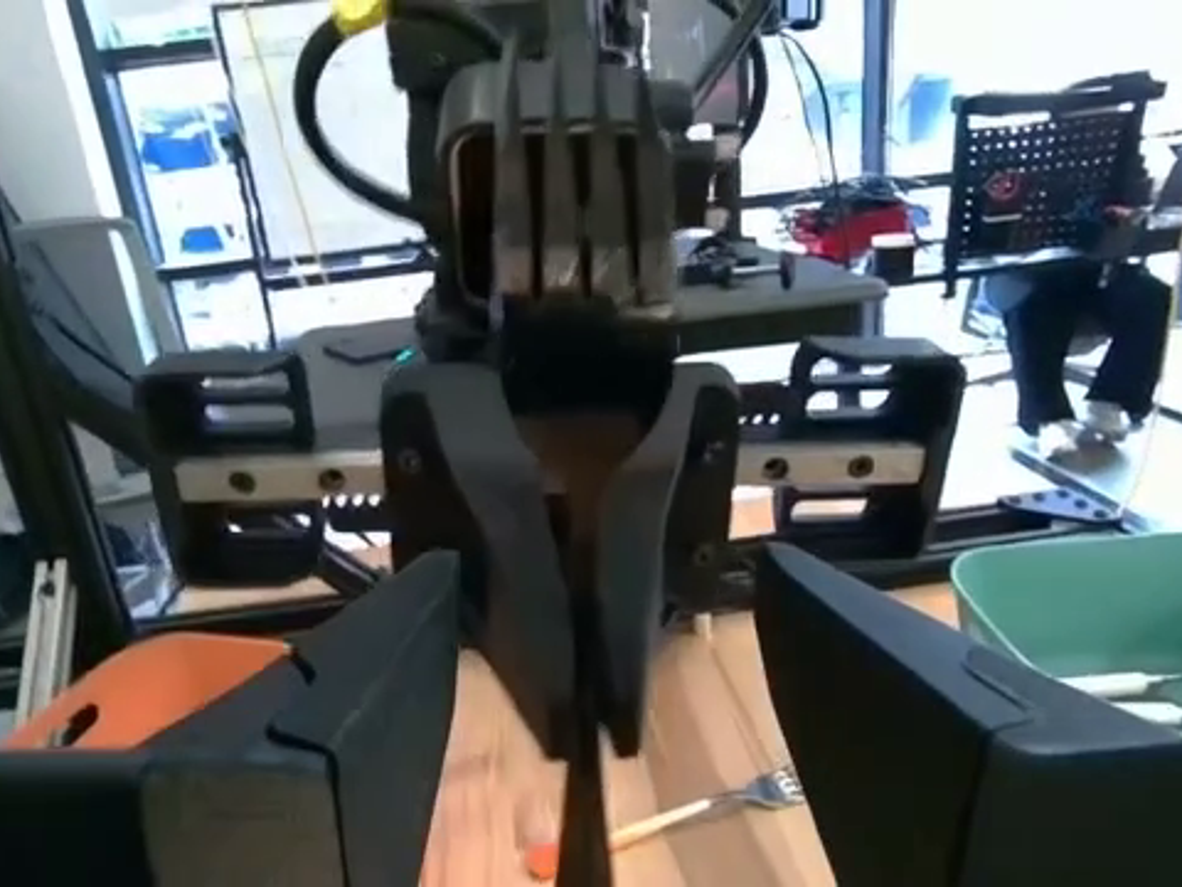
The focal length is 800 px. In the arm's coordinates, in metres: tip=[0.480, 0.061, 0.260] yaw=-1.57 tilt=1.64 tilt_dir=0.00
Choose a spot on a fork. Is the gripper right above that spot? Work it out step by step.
Fork: at (774, 792)
Spot straight below the gripper: (622, 689)
Offset right in the image ≈ 0.086 m
Offset up in the image ≈ 0.244 m (measured in the arm's xy plane; from this camera angle, the point appears below the landing spot)
Image right, in the arm's axes = (cos(yaw), sin(yaw)) = (cos(-1.57), sin(-1.57)) = (0.001, -1.000)
Image up, in the arm's axes = (-sin(yaw), cos(yaw)) = (1.000, 0.001)
Move = offset right × image right + offset up × image up = 0.086 × (0.001, -1.000) + 0.244 × (1.000, 0.001) = (0.244, -0.086) m
Goal = tip + move = (0.480, 0.061) + (0.244, -0.086) = (0.724, -0.025) m
Distance to move = √(0.244² + (-0.086)²) = 0.259 m
Lined up (within 0.02 m)? 0.259 ≥ 0.02, so no
